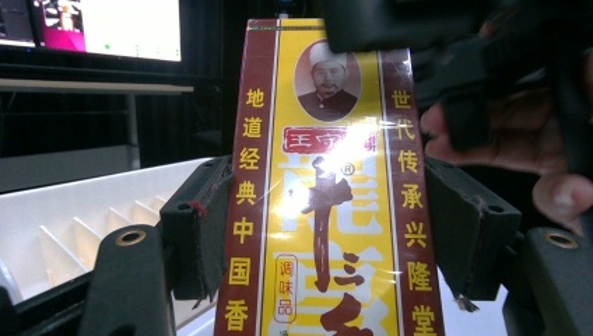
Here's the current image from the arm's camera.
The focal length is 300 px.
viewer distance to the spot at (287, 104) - 9.5 cm.
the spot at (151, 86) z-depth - 123.5 cm.
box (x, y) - (329, 203)
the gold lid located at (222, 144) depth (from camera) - Gold lid not visible.
